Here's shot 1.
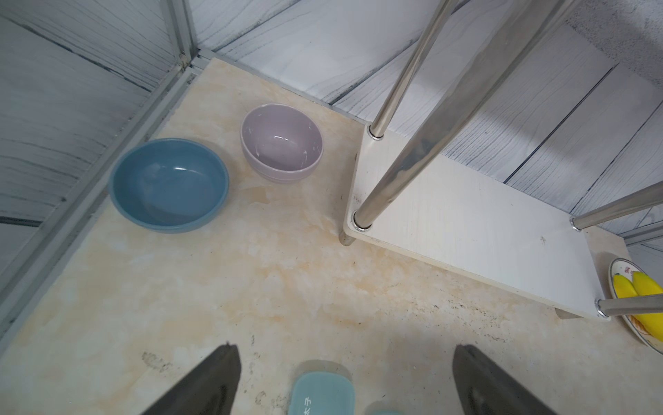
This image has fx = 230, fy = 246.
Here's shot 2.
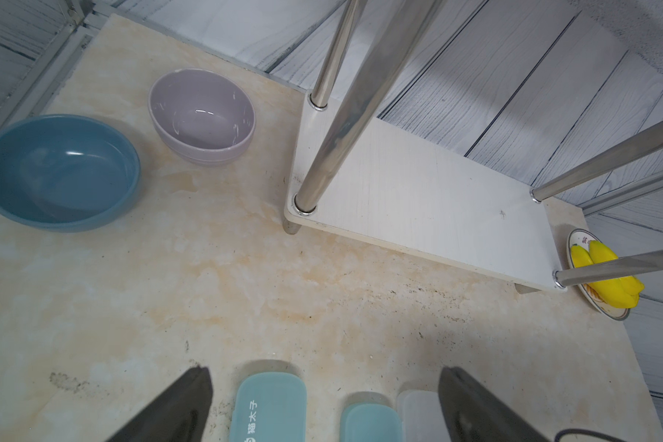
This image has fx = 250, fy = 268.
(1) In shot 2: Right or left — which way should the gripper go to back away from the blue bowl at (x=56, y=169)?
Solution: right
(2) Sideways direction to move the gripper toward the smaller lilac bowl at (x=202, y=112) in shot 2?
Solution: left
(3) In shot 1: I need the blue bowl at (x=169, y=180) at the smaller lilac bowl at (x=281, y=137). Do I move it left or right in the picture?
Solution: right
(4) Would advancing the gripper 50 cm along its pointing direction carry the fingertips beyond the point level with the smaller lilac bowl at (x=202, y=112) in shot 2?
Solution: yes
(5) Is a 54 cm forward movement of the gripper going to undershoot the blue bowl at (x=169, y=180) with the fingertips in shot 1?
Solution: no
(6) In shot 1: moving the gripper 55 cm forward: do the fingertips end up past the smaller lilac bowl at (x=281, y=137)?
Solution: yes
